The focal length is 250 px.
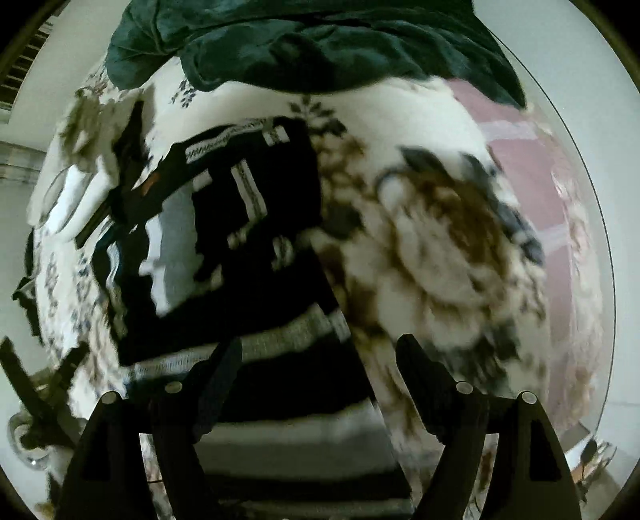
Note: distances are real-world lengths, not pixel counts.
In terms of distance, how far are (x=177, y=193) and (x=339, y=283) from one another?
0.501ft

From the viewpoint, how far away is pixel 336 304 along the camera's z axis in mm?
159

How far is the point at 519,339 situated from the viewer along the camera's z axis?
0.453ft

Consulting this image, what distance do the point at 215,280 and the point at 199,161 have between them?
0.101 meters

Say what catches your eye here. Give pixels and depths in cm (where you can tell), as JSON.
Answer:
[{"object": "green cloth", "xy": [304, 44]}, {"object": "garment", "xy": [224, 256], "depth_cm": 16.9}]

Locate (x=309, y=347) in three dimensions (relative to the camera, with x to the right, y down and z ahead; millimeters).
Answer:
(-6, 49, 154)

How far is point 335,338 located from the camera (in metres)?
0.155

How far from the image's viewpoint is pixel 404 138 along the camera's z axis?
5.87 inches

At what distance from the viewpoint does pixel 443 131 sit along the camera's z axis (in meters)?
0.143

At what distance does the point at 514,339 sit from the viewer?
13.9 centimetres

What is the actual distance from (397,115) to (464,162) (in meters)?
0.059

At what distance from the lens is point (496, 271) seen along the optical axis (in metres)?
0.142

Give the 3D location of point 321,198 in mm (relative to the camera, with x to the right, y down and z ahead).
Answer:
(1, -50, 163)

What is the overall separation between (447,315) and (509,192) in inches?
4.14

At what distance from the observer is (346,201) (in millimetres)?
160
